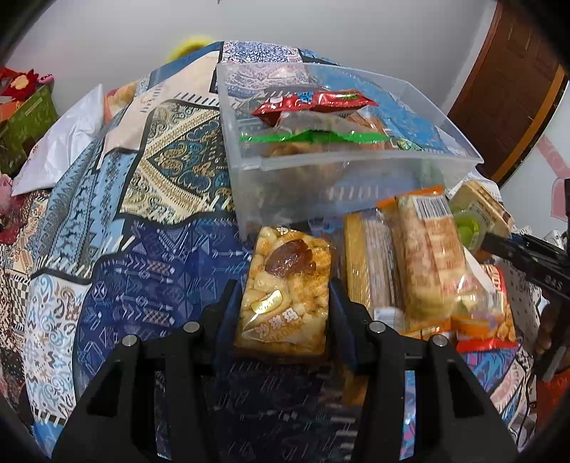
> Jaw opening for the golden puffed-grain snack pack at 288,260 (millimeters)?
38mm
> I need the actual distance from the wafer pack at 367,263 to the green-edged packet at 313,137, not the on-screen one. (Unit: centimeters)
7.3cm
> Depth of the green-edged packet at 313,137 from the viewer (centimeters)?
10.9cm
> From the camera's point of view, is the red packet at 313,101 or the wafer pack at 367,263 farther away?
the red packet
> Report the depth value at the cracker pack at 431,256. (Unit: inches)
3.7in
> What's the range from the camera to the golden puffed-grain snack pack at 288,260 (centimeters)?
10.2cm
